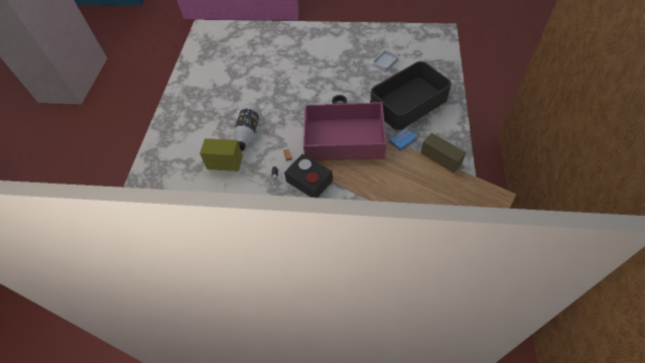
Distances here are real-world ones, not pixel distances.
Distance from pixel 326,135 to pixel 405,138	23.2 centimetres
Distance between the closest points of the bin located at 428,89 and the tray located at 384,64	7.7 centimetres
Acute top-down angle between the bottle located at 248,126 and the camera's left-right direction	83 deg
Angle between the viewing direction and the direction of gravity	35 deg
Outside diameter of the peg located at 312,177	3.2 centimetres
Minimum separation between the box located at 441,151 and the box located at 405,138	3.7 centimetres
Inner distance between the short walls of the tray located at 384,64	7.0 centimetres
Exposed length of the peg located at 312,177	0.9 centimetres
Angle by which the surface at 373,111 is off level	90 deg
